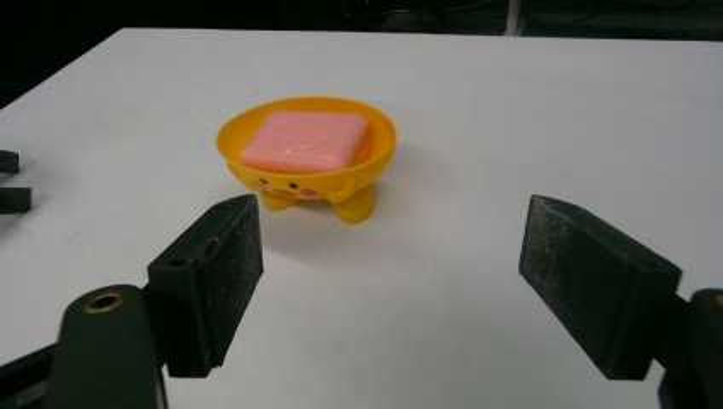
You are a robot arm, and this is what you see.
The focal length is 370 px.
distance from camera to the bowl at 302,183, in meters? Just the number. 0.216
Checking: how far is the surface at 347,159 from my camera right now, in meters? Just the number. 0.221
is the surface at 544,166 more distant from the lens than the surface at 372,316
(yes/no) Yes.
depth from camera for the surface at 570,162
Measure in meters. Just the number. 0.252
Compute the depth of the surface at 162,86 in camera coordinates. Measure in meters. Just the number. 0.442
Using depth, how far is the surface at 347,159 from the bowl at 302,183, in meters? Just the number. 0.030
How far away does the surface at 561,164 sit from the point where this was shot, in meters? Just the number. 0.252
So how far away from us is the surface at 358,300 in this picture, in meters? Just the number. 0.219
